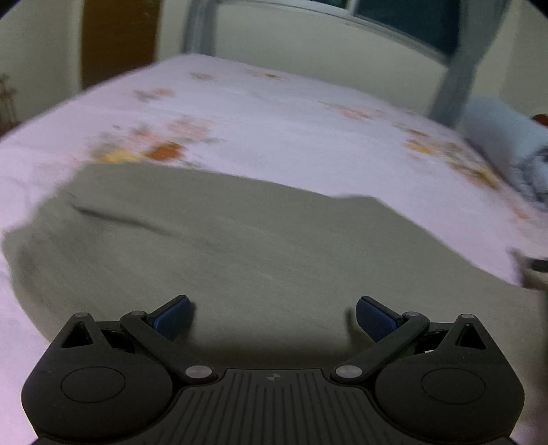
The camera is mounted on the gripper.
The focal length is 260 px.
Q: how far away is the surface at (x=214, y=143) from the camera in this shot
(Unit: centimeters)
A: 35.4 centimeters
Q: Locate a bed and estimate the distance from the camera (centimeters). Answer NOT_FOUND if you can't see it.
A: (x=274, y=123), 44.3 centimeters
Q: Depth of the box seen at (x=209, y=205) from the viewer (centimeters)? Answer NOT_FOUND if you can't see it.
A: NOT_FOUND
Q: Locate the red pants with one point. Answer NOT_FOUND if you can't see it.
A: NOT_FOUND
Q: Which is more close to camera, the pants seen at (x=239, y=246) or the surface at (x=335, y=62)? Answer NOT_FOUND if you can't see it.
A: The pants seen at (x=239, y=246)
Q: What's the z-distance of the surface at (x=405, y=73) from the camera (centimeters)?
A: 122.2 centimeters
